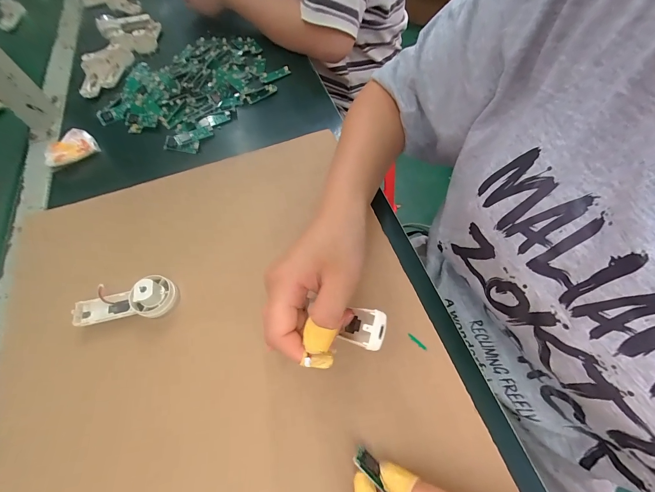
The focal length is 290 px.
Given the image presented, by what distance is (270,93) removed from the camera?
1.505 ft

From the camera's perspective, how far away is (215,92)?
0.45 meters

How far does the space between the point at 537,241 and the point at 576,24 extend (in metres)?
0.13

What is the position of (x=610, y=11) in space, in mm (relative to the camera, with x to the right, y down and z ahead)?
(146, -121, 153)

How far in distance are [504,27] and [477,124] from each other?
2.66 inches

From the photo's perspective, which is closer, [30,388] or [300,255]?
[300,255]

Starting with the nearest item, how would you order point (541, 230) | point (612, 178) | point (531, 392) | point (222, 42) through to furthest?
point (612, 178), point (541, 230), point (531, 392), point (222, 42)

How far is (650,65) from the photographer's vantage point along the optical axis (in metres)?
0.14

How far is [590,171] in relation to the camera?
16.5cm

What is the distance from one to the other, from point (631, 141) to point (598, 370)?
0.13m

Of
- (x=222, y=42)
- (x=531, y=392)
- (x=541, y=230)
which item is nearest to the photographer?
(x=541, y=230)

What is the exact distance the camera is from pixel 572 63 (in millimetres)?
168

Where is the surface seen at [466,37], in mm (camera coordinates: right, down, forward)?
(109, -163, 231)

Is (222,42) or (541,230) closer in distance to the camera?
(541,230)

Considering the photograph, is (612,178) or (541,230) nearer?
(612,178)

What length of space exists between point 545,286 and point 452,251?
0.299 feet

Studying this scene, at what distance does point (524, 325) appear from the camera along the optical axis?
8.55 inches

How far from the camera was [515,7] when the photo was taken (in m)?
0.19

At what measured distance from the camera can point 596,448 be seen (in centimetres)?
21.5

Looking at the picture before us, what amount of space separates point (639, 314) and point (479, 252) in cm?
10.0

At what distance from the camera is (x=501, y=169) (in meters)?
0.21

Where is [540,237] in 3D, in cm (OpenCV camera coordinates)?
(13.7, -0.5, 18.9)

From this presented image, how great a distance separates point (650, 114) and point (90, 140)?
0.57 meters
